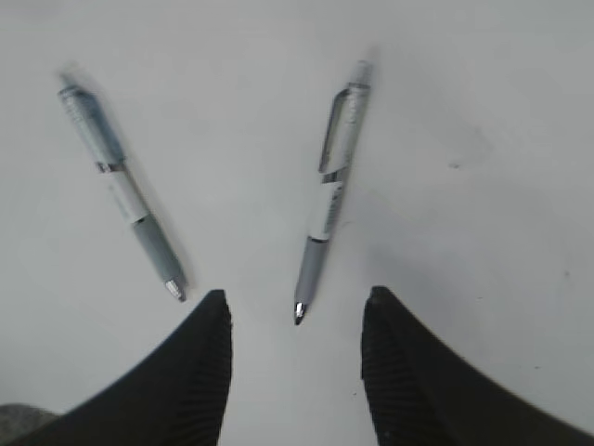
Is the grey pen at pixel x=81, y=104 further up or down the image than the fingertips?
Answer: Up.
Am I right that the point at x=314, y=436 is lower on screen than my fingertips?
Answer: Yes.
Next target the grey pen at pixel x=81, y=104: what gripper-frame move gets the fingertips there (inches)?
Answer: Left 4.6 in; up 0.7 in; forward 6.4 in.
